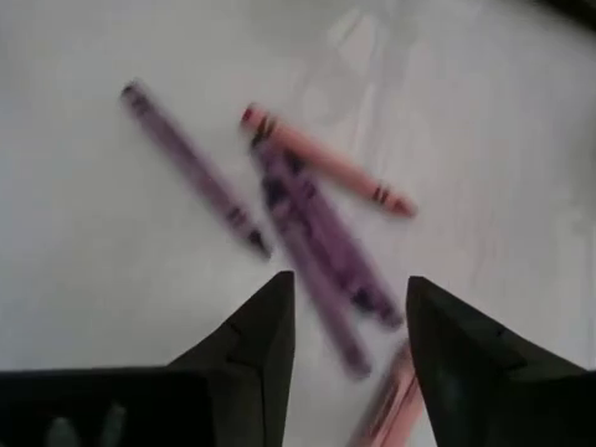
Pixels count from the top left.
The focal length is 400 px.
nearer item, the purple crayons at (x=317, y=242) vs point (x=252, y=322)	point (x=252, y=322)
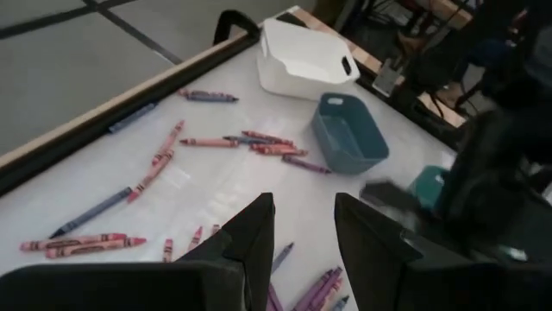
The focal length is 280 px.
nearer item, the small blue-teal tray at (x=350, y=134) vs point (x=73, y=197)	point (x=73, y=197)
